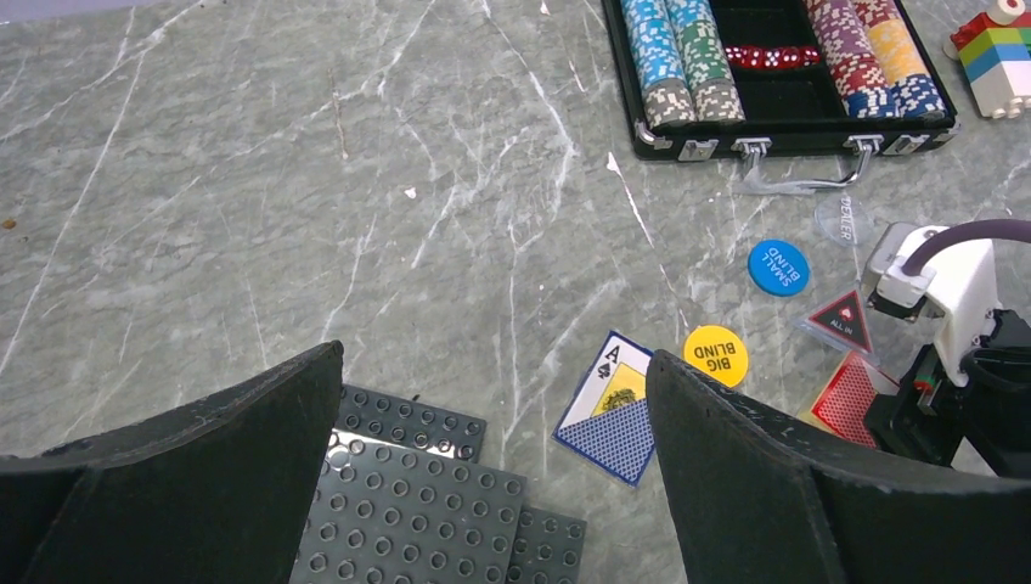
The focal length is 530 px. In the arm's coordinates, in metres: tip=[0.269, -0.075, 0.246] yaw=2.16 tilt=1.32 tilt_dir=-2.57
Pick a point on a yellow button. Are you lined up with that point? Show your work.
Yellow button: at (714, 347)
Spot straight below the gripper: (481, 461)
Gap right in the image ≈ 0.175 m
Gap up in the image ≈ 0.086 m
Image right, in the arm's axes = (cos(yaw), sin(yaw)) = (cos(2.16), sin(2.16)) = (-0.556, 0.831)
Image up, in the arm's axes = (-sin(yaw), cos(yaw)) = (-0.831, -0.556)
Move = gap right * image right + gap up * image up = 0.175 * (-0.556, 0.831) + 0.086 * (-0.831, -0.556) = (-0.169, 0.098) m
Target = tip + move = (0.269, -0.075) + (-0.169, 0.098) = (0.100, 0.023) m
Length of the move = sqrt((-0.169)^2 + 0.098^2) = 0.195 m
Lined up (within 0.02 m)? 0.195 >= 0.02, so no
